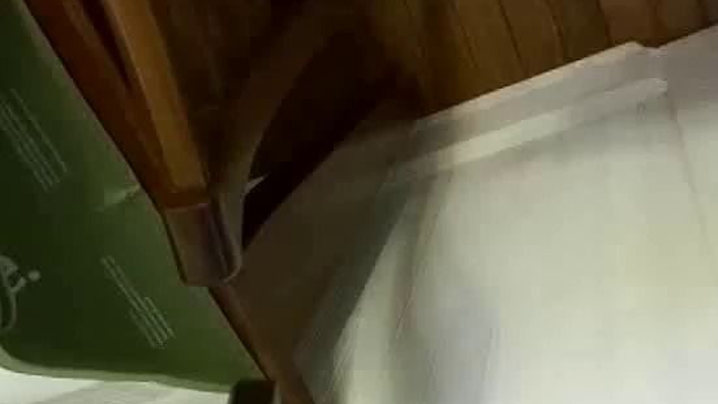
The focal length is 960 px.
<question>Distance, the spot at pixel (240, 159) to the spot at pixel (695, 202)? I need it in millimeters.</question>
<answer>459 millimeters</answer>
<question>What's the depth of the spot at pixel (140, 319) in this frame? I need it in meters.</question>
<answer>0.581 meters</answer>
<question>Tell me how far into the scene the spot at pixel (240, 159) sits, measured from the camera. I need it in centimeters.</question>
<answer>44.3 centimeters</answer>
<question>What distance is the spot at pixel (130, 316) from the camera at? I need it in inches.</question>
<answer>22.8 inches</answer>
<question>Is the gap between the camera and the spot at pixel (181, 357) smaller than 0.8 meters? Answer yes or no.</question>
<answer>Yes</answer>
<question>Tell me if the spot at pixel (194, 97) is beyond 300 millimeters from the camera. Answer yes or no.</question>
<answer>Yes</answer>
